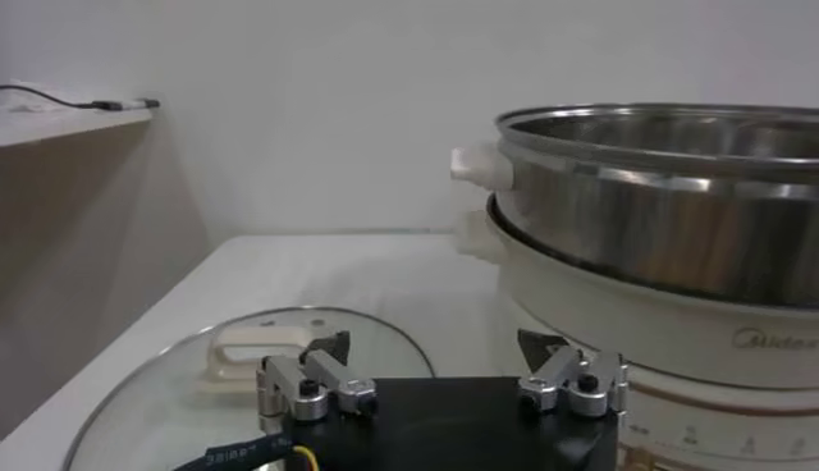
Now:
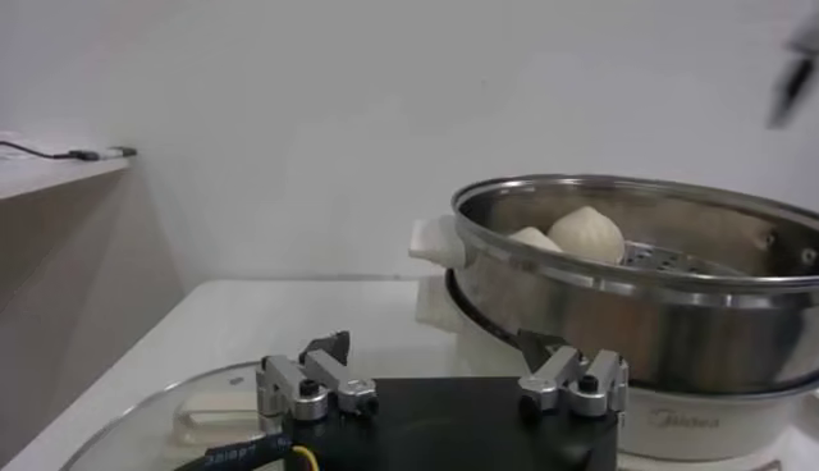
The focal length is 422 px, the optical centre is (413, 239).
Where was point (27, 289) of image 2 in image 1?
[61, 246]
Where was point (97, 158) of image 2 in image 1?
[120, 108]
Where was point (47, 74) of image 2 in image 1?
[66, 22]
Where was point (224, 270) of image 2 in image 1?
[250, 224]
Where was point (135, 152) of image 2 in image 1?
[158, 104]
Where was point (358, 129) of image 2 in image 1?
[384, 72]
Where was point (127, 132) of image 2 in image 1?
[148, 82]
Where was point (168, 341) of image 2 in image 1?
[198, 289]
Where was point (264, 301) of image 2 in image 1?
[291, 253]
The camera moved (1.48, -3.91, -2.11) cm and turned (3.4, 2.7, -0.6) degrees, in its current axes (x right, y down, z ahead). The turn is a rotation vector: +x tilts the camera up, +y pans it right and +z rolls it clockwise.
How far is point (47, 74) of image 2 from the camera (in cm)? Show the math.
Same point in image 1: (66, 22)
Lens distortion: small
Corrected for the turn = (66, 22) rotated by (-3.4, -2.7, 0.6) degrees = (44, 41)
Disparity in y = 41 - 74 = -33 px
Pixels from centre = 41 - 239 = -198 px
Depth = (focal length * move down - pixels from centre * move ahead) / disparity = (422 * (-3.91) - (-198) * (-2.11)) / (-33) = (-1650.02 - 417.78) / (-33) = -2067.8 / (-33) = 62.7 cm
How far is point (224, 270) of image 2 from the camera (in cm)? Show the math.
Same point in image 1: (250, 224)
Lens distortion: small
Corrected for the turn = (250, 224) rotated by (-3.4, -2.7, 0.6) degrees = (227, 247)
Disparity in y = 247 - 270 = -23 px
Pixels from centre = 247 - 239 = 8 px
Depth = (focal length * move down - pixels from centre * move ahead) / disparity = (422 * (-3.91) - 8 * (-2.11)) / (-23) = (-1650.02 - (-16.88)) / (-23) = -1633.14 / (-23) = 71.0 cm
